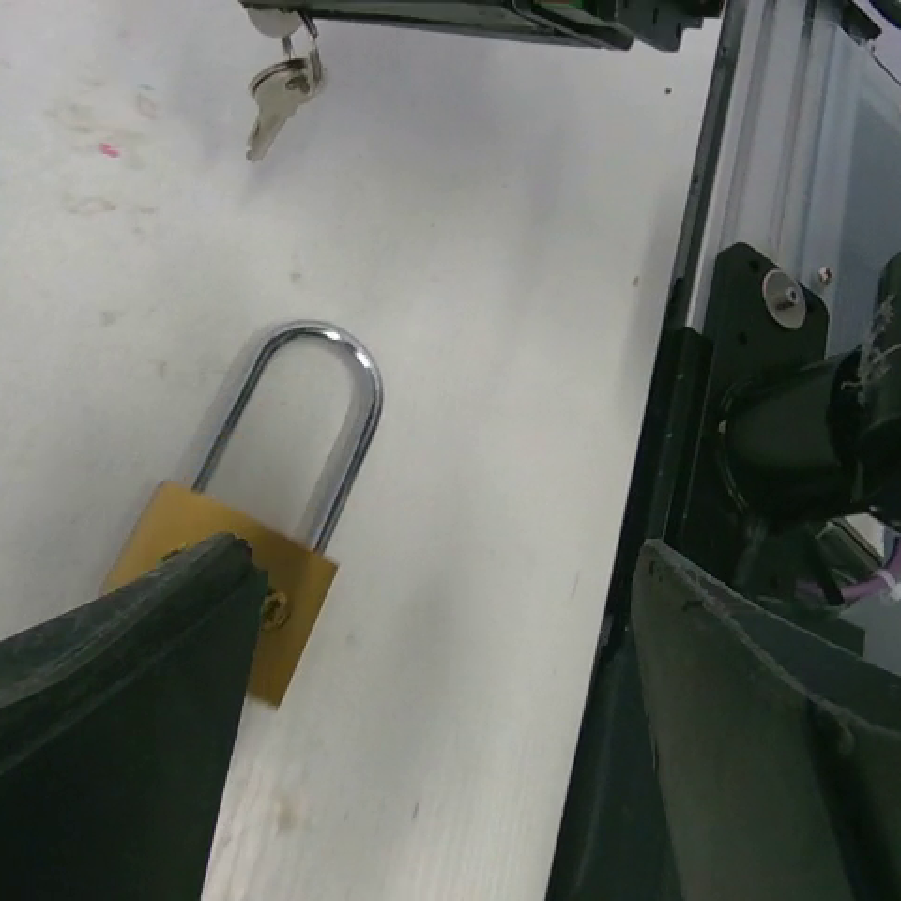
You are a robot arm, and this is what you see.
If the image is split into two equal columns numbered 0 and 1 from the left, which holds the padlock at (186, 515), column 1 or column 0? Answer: Column 0
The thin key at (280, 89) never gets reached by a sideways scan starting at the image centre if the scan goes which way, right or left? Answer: Right
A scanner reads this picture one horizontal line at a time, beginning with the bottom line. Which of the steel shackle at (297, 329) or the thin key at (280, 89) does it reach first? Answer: The steel shackle
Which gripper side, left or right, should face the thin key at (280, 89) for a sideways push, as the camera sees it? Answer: Left
